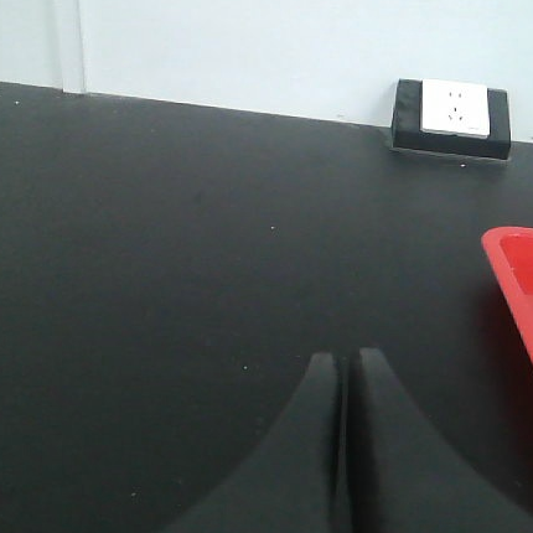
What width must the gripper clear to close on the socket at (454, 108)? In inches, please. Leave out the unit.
3.4
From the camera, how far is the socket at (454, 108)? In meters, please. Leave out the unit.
0.780
